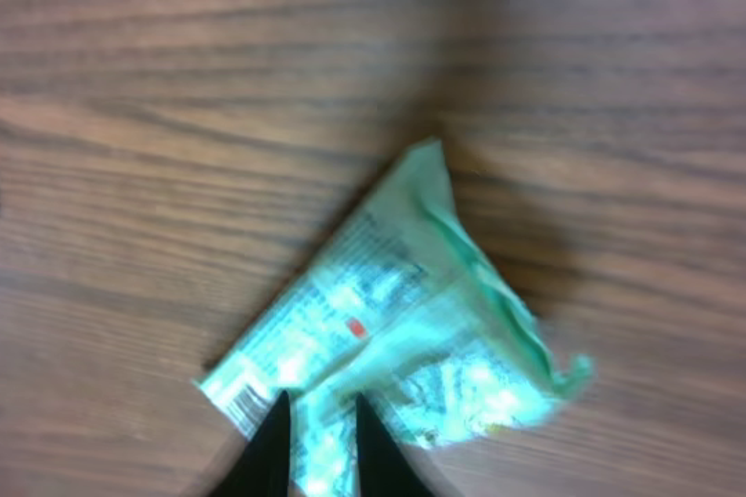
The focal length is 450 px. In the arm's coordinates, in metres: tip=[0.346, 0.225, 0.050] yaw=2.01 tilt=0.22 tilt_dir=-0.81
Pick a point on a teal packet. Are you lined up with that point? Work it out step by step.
Teal packet: at (402, 323)
Spot straight below the gripper: (354, 314)
Error right in the picture ≈ 0.014 m
Error up in the picture ≈ 0.001 m
Picture right, in the arm's axes = (cos(yaw), sin(yaw)) = (cos(2.01), sin(2.01)) = (-0.425, 0.905)
Picture up, in the arm's axes = (-sin(yaw), cos(yaw)) = (-0.905, -0.425)
Move = error right × picture right + error up × picture up = 0.014 × (-0.425, 0.905) + 0.001 × (-0.905, -0.425) = (-0.007, 0.012) m
Target = tip + move = (0.346, 0.225) + (-0.007, 0.012) = (0.339, 0.237) m
Length of the move = √((-0.007)² + 0.012²) = 0.014 m
Lined up (within 0.02 m)? 0.014 < 0.02, so yes
